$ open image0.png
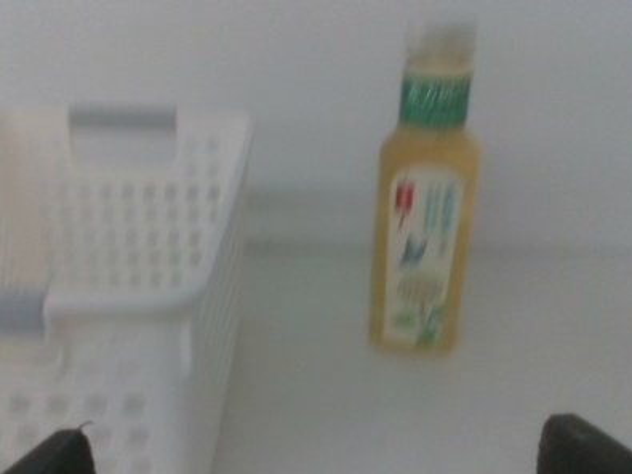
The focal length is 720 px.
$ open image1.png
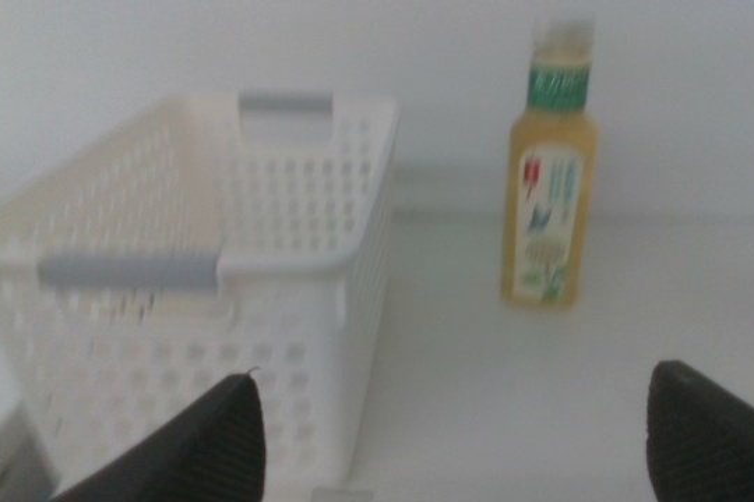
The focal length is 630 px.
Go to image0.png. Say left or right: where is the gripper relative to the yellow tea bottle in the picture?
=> Left.
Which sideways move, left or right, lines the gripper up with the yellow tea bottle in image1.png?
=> Right.
